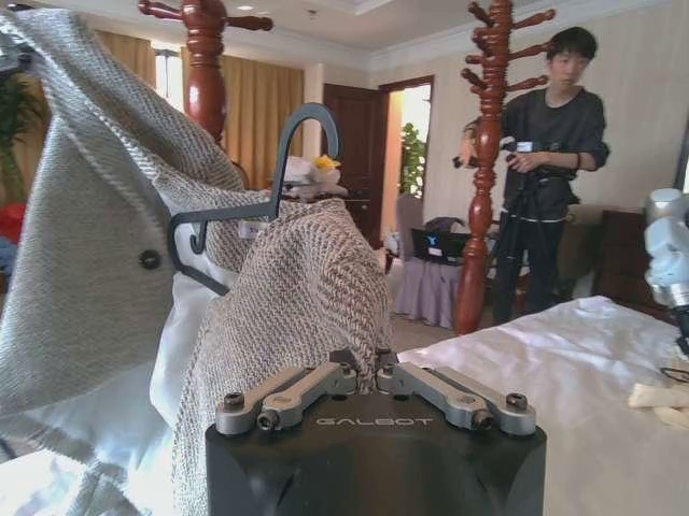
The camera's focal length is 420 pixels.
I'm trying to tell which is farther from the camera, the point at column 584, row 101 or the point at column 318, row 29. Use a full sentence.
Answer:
Comparing the point at column 318, row 29 and the point at column 584, row 101, the more distant object is the point at column 318, row 29.
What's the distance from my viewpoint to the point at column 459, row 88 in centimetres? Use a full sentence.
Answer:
The distance from the camera to the point at column 459, row 88 is 431 cm.
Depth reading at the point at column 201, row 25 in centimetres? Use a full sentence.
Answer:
The picture puts the point at column 201, row 25 at a depth of 81 cm.
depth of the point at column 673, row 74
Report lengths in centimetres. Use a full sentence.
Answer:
The camera is separated from the point at column 673, row 74 by 284 cm.
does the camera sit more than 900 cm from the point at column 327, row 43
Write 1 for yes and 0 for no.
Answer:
0
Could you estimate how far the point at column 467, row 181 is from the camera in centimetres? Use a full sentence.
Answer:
Measured from the camera, the point at column 467, row 181 is 431 cm away.
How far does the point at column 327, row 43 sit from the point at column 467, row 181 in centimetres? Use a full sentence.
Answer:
From the point at column 467, row 181 to the point at column 327, row 43 it is 234 cm.
